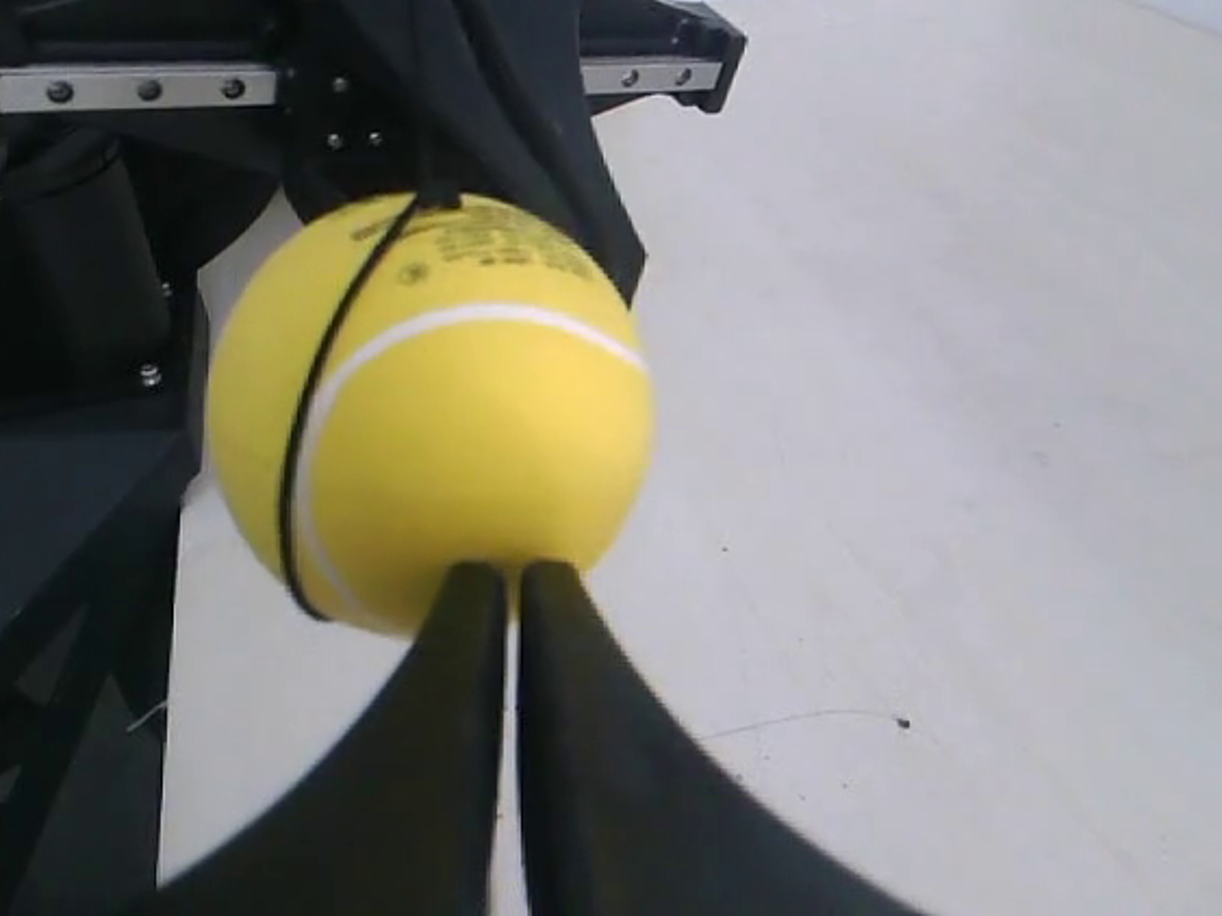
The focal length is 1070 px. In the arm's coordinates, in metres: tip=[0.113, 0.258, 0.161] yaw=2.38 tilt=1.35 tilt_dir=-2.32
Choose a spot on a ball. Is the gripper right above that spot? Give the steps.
Ball: at (430, 420)
Spot straight below the gripper: (519, 632)
Gap right in the image ~ -0.008 m
Gap up in the image ~ 0.009 m
Image right, in the arm's axes = (cos(yaw), sin(yaw)) = (cos(2.38), sin(2.38)) = (-0.724, 0.690)
Image up, in the arm's axes = (-sin(yaw), cos(yaw)) = (-0.690, -0.724)
Move = gap right * image right + gap up * image up = -0.008 * (-0.724, 0.690) + 0.009 * (-0.690, -0.724) = (0.000, -0.012) m
Goal = tip + move = (0.113, 0.258) + (0.000, -0.012) = (0.113, 0.246) m
Distance to move = sqrt(0.000**2 + (-0.012)**2) = 0.012 m
Lined up (within 0.02 m)? 0.012 < 0.02, so yes
